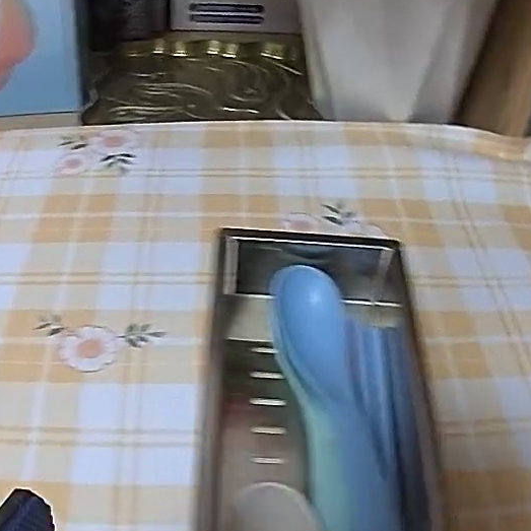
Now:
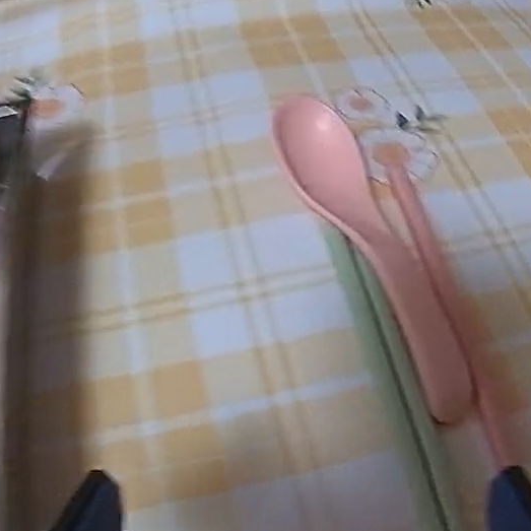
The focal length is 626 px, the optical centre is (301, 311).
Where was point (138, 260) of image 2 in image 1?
[468, 388]
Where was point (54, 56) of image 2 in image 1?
[353, 194]
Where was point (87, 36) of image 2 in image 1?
[380, 183]
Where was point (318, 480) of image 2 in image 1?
out of view
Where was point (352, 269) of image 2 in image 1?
out of view
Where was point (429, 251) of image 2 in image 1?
out of view
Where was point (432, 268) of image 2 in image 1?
out of view
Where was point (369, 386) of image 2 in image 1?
out of view
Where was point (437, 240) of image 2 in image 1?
out of view
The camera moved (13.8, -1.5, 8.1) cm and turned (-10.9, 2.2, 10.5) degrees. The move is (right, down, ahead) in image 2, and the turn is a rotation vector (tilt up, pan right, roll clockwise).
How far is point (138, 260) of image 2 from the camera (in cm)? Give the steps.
Same point in image 1: (468, 388)
Lens distortion: small
Without the rotation = (468, 388) rotated by (10.9, -2.2, -10.5) degrees = (443, 240)
Disparity in x = 443 - 138 = 305 px
Pixels from centre = 443 - 301 = 142 px
Depth = (focal length * move right - pixels from centre * move ahead) / disparity = (626 * 13.8 - 142 * 8.1) / 305 = (8638.8 - 1150.2) / 305 = 7488.6 / 305 = 24.6 cm
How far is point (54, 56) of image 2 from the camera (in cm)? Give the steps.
Same point in image 1: (353, 194)
Lens distortion: too large to triangulate
Depth: about 31.6 cm
